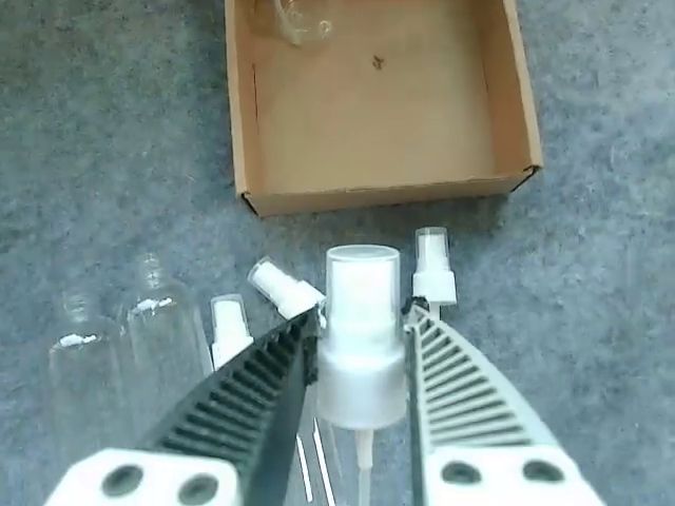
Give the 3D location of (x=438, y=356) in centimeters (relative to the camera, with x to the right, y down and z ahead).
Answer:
(2.4, 2.4, 11.1)

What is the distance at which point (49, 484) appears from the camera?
10.03 inches

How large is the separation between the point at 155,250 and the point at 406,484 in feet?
0.619

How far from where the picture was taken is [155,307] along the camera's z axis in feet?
0.888

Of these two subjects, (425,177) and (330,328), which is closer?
(330,328)

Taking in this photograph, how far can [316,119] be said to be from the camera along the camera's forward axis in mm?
288

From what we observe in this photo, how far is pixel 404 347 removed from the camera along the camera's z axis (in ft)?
0.412

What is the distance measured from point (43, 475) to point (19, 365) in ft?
0.203

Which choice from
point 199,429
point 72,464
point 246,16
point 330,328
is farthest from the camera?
point 246,16

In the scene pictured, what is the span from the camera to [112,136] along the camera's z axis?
11.53 inches

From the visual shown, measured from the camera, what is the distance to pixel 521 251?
268 mm

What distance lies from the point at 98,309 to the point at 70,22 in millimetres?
190

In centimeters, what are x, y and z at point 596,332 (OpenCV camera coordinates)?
(14.0, 4.4, 25.8)

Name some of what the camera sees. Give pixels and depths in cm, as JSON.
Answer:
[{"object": "cardboard box", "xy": [380, 194], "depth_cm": 24.9}]

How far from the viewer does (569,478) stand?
0.238 ft

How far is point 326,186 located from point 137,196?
0.113 m

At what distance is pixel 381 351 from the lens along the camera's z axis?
122 millimetres
